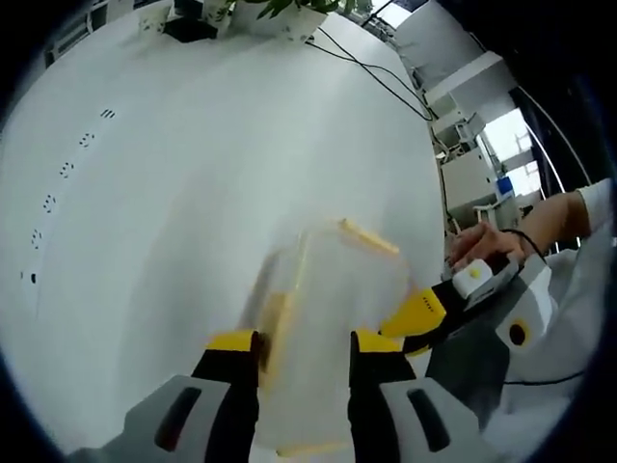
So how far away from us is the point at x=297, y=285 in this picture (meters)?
0.193 m from the camera.
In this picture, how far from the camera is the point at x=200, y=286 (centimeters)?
Depth: 15.3 cm.
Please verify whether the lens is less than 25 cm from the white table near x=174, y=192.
yes
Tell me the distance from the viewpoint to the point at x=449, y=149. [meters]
Roughly 2.364 m from the viewpoint.
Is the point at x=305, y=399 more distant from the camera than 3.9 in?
yes
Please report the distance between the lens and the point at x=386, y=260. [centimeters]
Maybe 25.6 cm.
